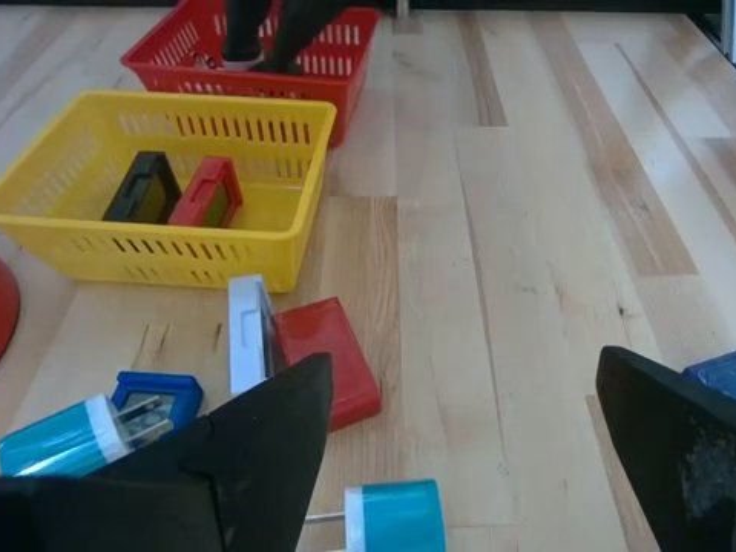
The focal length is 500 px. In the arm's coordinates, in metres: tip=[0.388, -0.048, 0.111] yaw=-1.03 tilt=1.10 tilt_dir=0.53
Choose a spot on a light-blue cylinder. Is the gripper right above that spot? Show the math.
Light-blue cylinder: pixel (65, 437)
Spot straight below the gripper: (450, 508)
Error right in the picture ~ -0.136 m
Error up in the picture ~ 0.016 m
Picture right, in the arm's axes = (cos(yaw), sin(yaw)) = (cos(-1.03), sin(-1.03)) = (0.515, -0.857)
Picture up, in the arm's axes = (-sin(yaw), cos(yaw)) = (0.857, 0.515)
Move = error right * picture right + error up * picture up = -0.136 * (0.515, -0.857) + 0.016 * (0.857, 0.515) = (-0.056, 0.125) m
Target = tip + move = (0.388, -0.048) + (-0.056, 0.125) = (0.332, 0.077) m
Length of the move = sqrt((-0.056)**2 + 0.125**2) = 0.137 m
Lined up (within 0.02 m)? 0.137 >= 0.02, so no
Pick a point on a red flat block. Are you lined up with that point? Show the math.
Red flat block: pixel (335, 330)
Spot straight below the gripper: (450, 508)
Error right in the picture ~ -0.052 m
Error up in the picture ~ 0.085 m
Picture right, in the arm's axes = (cos(yaw), sin(yaw)) = (cos(-1.03), sin(-1.03)) = (0.515, -0.857)
Picture up, in the arm's axes = (-sin(yaw), cos(yaw)) = (0.857, 0.515)
Move = error right * picture right + error up * picture up = -0.052 * (0.515, -0.857) + 0.085 * (0.857, 0.515) = (0.046, 0.088) m
Target = tip + move = (0.388, -0.048) + (0.046, 0.088) = (0.434, 0.040) m
Length of the move = sqrt(0.046**2 + 0.088**2) = 0.099 m
Lined up (within 0.02 m)? 0.099 >= 0.02, so no
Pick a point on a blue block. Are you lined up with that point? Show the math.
Blue block: pixel (178, 391)
Spot straight below the gripper: (450, 508)
Error right in the picture ~ -0.117 m
Error up in the picture ~ 0.052 m
Picture right, in the arm's axes = (cos(yaw), sin(yaw)) = (cos(-1.03), sin(-1.03)) = (0.515, -0.857)
Picture up, in the arm's axes = (-sin(yaw), cos(yaw)) = (0.857, 0.515)
Move = error right * picture right + error up * picture up = -0.117 * (0.515, -0.857) + 0.052 * (0.857, 0.515) = (-0.016, 0.127) m
Target = tip + move = (0.388, -0.048) + (-0.016, 0.127) = (0.372, 0.079) m
Length of the move = sqrt((-0.016)**2 + 0.127**2) = 0.128 m
Lined up (within 0.02 m)? 0.128 >= 0.02, so no
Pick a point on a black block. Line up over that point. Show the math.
Black block: pixel (140, 187)
Spot straight below the gripper: (450, 508)
Error right in the picture ~ -0.166 m
Error up in the picture ~ 0.161 m
Picture right, in the arm's axes = (cos(yaw), sin(yaw)) = (cos(-1.03), sin(-1.03)) = (0.515, -0.857)
Picture up, in the arm's axes = (-sin(yaw), cos(yaw)) = (0.857, 0.515)
Move = error right * picture right + error up * picture up = -0.166 * (0.515, -0.857) + 0.161 * (0.857, 0.515) = (0.052, 0.225) m
Target = tip + move = (0.388, -0.048) + (0.052, 0.225) = (0.440, 0.177) m
Length of the move = sqrt(0.052**2 + 0.225**2) = 0.231 m
Already lined up (within 0.02 m)? 0.231 >= 0.02, so no
